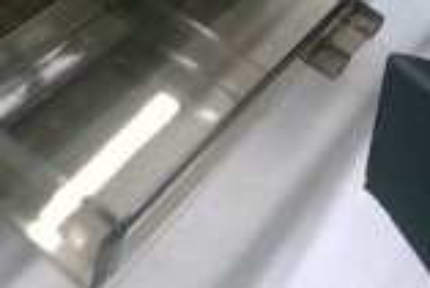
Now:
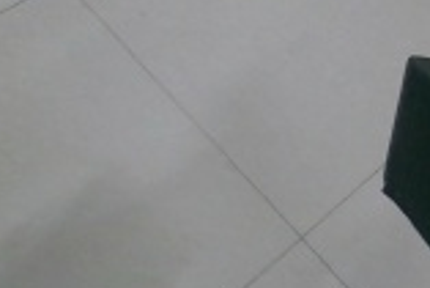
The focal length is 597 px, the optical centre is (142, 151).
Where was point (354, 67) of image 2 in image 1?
out of view
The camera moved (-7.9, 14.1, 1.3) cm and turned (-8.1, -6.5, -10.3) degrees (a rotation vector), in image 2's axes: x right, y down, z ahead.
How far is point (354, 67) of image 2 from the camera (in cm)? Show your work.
In image 1: out of view, so can't triangulate
Depth by eye ~ 16.2 cm
